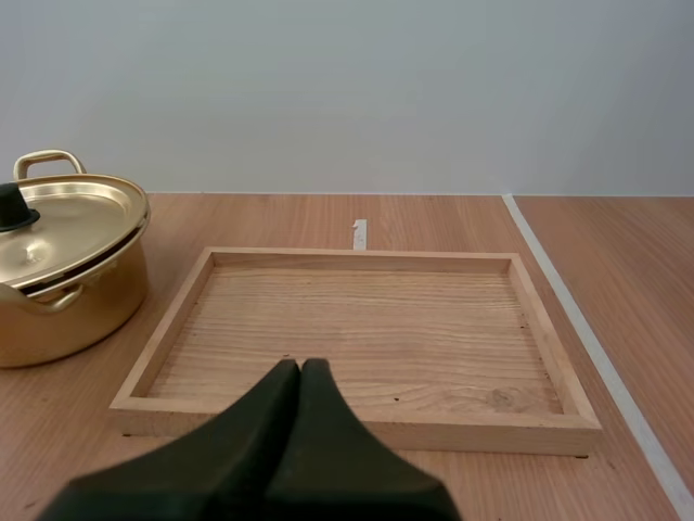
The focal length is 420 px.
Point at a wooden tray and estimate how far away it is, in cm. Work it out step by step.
Location: (441, 346)
Endpoints: (150, 340), (566, 355)
Span in pixels = sqrt((566 - 150)^2 + (355 - 340)^2) = 416 px
True span ≈ 26.1 cm
Depth = focal length * true span / span in pixels = 420 * 26.1 / 416 = 26.4 cm
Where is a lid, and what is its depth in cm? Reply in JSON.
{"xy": [88, 212], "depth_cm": 30.8}
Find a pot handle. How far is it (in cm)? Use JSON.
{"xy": [41, 156], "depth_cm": 35.7}
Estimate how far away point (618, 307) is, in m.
0.323
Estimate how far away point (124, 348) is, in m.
0.294
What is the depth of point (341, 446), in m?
0.069
